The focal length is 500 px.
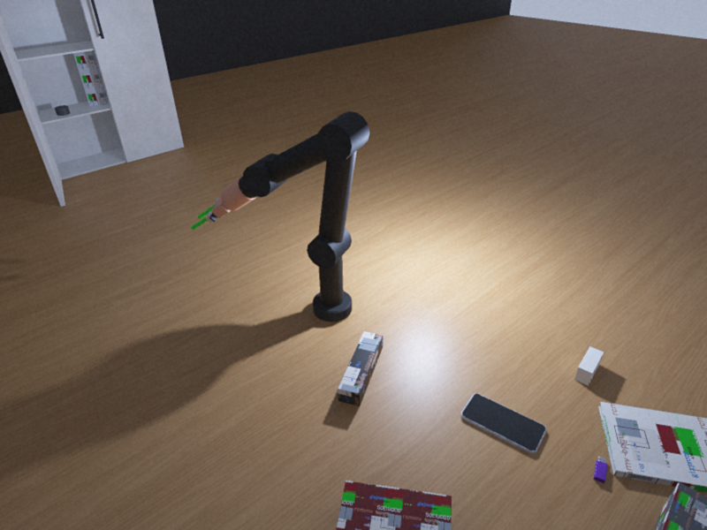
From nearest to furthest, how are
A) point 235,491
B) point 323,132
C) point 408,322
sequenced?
1. point 235,491
2. point 323,132
3. point 408,322

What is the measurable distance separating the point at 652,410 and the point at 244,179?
99.8cm

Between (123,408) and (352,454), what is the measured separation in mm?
491

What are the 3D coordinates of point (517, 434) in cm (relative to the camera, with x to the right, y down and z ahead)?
(31.8, 32.8, 96.7)

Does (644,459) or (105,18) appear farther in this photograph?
(105,18)

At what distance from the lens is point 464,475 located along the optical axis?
90.6 cm

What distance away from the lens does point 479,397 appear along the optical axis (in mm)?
1042

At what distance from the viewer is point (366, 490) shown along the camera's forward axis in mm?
817

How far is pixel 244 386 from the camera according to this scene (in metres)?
1.087

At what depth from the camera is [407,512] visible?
0.786 meters

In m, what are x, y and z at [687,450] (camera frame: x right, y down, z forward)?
(0.619, 0.344, 0.926)

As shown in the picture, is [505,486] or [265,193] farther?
[265,193]

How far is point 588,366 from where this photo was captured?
1.071 metres

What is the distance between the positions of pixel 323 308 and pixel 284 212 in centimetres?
59.4

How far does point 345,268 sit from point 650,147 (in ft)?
5.276

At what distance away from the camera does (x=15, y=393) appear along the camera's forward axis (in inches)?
42.46

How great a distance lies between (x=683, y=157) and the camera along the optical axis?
2.086 meters
